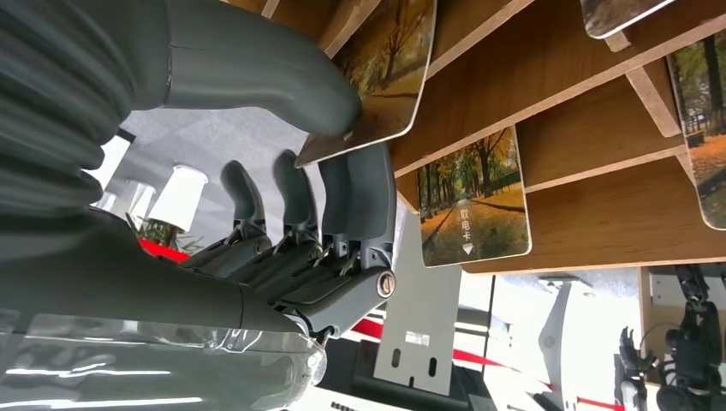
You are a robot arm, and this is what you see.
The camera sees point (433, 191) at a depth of 14.9cm.
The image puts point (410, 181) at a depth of 15.6cm.
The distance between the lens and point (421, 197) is 15.3cm.
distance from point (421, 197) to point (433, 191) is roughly 0.7cm
